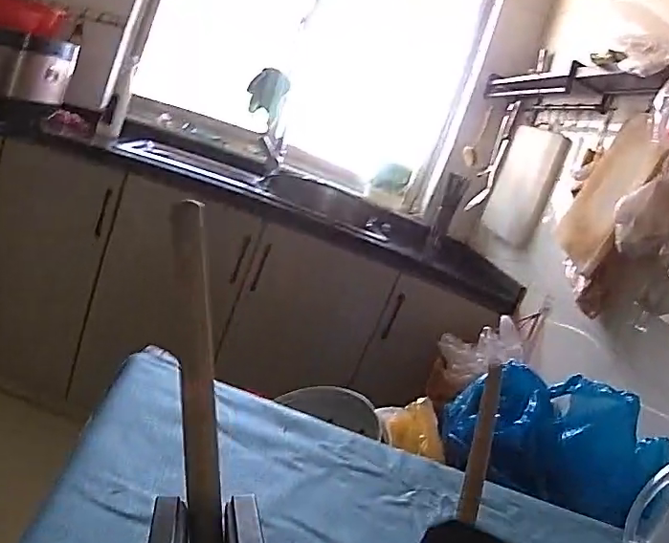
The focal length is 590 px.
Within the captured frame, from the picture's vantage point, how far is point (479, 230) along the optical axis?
1.966 metres

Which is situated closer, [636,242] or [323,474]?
[323,474]

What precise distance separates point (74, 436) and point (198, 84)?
4.203 ft

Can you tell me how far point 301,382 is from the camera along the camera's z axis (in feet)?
5.151

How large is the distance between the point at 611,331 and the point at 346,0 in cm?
145.3

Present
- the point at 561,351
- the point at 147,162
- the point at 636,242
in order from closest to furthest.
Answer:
the point at 636,242, the point at 561,351, the point at 147,162

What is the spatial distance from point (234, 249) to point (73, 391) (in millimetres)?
636

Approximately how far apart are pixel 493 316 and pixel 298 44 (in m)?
1.143

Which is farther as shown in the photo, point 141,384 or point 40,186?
point 40,186

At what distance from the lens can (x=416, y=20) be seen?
200.0cm

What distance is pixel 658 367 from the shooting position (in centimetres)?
94.6

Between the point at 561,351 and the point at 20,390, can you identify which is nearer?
the point at 561,351

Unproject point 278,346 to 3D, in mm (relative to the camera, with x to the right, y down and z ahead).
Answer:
(-149, 198, 1541)

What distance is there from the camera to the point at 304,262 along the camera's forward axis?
150.0 centimetres

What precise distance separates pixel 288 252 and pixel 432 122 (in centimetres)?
91.3

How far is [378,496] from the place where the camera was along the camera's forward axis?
492mm

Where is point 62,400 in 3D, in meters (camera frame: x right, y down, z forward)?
(-0.781, 0.364, 1.537)

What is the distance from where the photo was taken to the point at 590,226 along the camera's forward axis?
3.855ft

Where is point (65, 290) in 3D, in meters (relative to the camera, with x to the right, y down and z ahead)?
(-0.716, 0.038, 1.459)

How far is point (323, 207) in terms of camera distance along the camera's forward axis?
5.310 feet

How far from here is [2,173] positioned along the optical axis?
4.466ft

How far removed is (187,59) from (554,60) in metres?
1.275

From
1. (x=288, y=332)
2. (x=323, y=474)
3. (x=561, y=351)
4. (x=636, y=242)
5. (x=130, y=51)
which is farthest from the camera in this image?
(x=130, y=51)
